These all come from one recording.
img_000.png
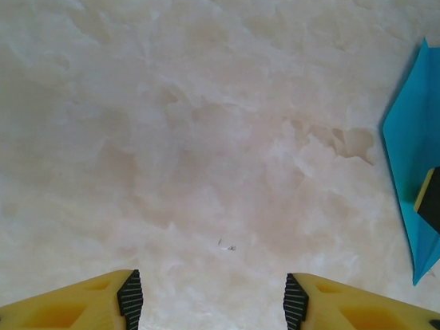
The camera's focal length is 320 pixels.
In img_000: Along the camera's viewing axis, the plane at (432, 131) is 27.2 centimeters out.
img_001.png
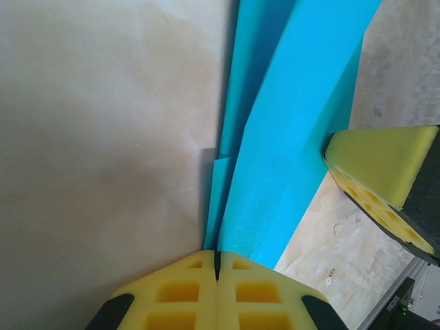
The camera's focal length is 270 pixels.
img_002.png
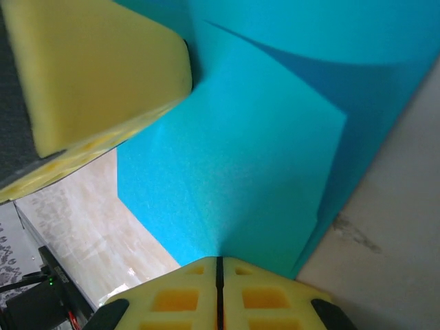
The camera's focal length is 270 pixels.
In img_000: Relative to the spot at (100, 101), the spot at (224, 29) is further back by 3.0 centimeters.
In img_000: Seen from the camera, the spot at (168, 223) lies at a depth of 20.1 centimeters.
